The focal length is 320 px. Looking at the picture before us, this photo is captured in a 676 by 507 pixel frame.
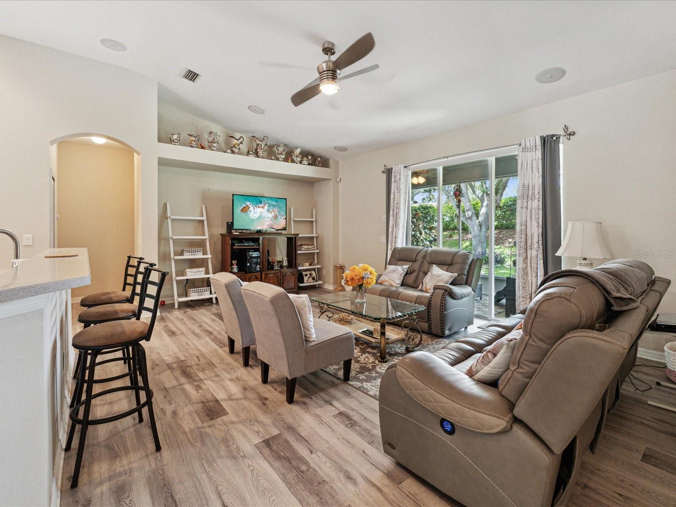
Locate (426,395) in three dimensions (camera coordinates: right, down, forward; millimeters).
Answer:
(411, 657, 1473)

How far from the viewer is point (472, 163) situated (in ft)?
15.8

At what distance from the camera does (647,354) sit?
332cm

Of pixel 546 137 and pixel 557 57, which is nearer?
pixel 557 57

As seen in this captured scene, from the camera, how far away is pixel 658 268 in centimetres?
320

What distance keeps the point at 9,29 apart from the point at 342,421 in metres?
5.26

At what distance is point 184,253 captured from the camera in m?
5.69

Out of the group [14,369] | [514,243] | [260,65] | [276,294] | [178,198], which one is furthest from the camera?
[178,198]

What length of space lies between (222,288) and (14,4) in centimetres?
341

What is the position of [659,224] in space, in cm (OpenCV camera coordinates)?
(320, -28, 318)

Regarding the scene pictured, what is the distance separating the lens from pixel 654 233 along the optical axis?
3199 millimetres

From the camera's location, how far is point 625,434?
2.06 meters

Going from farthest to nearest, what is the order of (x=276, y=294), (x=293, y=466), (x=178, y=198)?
(x=178, y=198) → (x=276, y=294) → (x=293, y=466)

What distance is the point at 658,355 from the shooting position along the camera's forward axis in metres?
3.26

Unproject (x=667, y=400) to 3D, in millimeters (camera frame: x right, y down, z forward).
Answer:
(2548, 1139, 2465)

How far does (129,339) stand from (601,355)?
2.20m

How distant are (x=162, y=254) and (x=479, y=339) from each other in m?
5.39

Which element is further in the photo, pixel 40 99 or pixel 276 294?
pixel 40 99

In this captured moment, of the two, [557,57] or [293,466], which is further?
[557,57]

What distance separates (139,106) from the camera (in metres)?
4.50

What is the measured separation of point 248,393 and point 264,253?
3.91 m

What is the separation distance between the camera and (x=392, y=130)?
203 inches

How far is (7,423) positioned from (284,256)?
5.99 metres
